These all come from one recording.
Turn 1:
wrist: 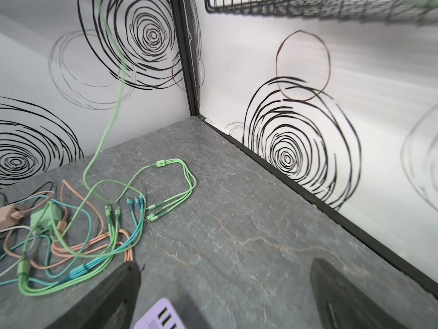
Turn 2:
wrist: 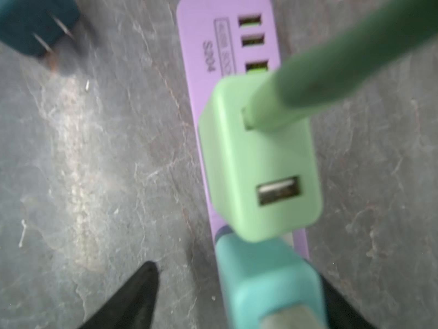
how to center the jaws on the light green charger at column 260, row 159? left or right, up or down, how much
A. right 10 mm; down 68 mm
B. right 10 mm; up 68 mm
B.
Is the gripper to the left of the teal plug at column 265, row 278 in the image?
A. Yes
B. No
A.
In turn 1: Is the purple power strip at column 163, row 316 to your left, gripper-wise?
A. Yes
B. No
A.
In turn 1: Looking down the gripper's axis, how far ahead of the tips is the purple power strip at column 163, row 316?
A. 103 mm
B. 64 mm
B.
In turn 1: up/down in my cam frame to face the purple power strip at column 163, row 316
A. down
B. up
A.
